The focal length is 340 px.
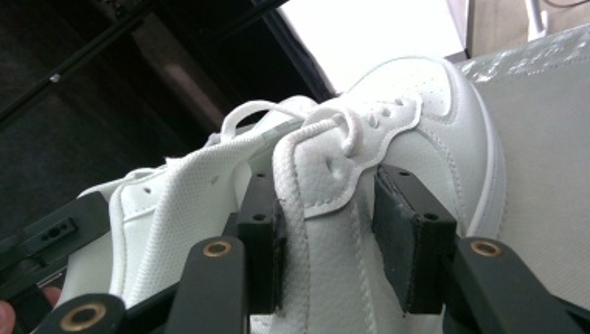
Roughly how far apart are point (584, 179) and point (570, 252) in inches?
1.51

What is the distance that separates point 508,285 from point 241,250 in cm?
5.2

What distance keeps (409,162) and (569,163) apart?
79 millimetres

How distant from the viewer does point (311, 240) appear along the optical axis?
3.42 inches

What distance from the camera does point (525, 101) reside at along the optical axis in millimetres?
197

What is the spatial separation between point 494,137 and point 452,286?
5.03 inches

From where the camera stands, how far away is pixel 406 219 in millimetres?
80

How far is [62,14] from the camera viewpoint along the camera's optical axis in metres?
1.116

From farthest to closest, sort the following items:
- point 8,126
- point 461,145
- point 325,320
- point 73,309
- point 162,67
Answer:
point 162,67
point 8,126
point 461,145
point 325,320
point 73,309

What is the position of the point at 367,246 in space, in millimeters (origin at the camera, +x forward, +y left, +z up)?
(94, -20, -22)

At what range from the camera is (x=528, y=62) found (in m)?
0.215

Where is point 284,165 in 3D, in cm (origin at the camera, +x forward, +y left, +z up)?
(9.1, 0.3, 0.0)

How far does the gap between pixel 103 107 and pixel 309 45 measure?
3.441 feet

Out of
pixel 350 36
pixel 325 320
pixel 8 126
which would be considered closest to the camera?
pixel 325 320

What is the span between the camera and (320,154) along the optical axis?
0.333 feet

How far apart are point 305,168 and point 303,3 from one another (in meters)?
1.730

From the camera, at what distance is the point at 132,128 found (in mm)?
1271

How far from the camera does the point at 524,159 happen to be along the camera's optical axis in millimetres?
172

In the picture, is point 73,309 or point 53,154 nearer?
point 73,309

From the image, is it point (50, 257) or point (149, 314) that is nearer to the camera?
point (149, 314)

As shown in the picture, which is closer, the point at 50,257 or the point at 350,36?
the point at 50,257

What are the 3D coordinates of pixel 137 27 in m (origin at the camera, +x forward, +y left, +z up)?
(1.302, 0.601, 0.534)

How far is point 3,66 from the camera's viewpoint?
3.263 ft
